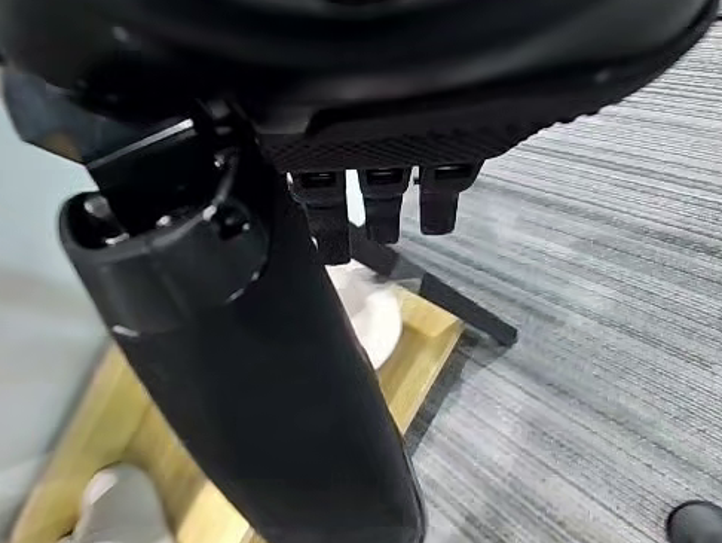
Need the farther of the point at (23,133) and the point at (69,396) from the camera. Of the point at (23,133) and the point at (69,396), the one with the larger depth is the point at (69,396).
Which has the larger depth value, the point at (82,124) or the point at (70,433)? Comparing the point at (70,433) and the point at (82,124), the more distant object is the point at (70,433).
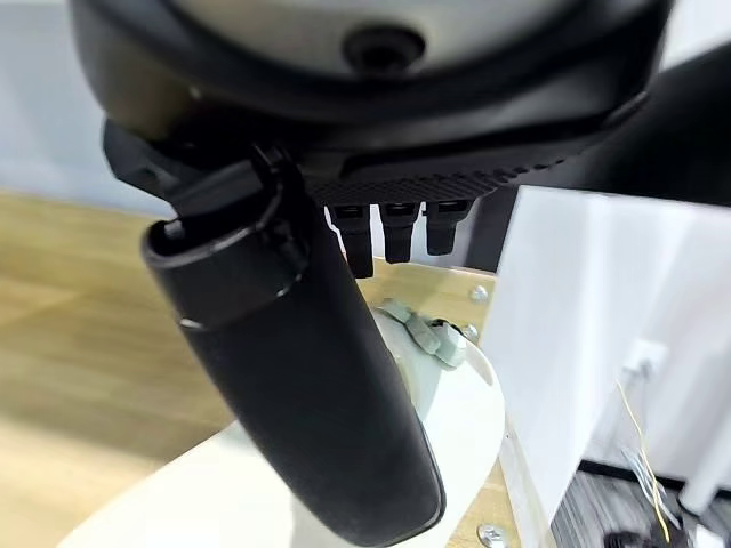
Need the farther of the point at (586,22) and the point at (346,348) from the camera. Of the point at (586,22) and the point at (346,348), the one with the larger depth is the point at (346,348).
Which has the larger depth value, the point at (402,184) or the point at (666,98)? Comparing the point at (666,98) and the point at (402,184), the more distant object is the point at (666,98).
